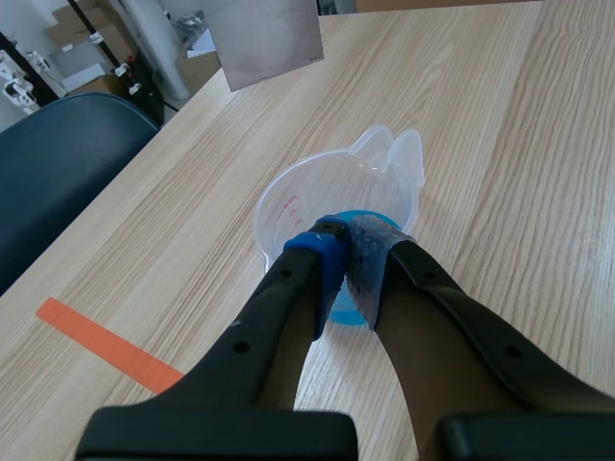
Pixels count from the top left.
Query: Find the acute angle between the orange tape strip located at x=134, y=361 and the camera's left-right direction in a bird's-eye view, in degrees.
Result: 28
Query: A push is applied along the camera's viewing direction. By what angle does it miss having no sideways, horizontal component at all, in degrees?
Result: 42
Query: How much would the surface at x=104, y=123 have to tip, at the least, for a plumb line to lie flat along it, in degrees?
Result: 28
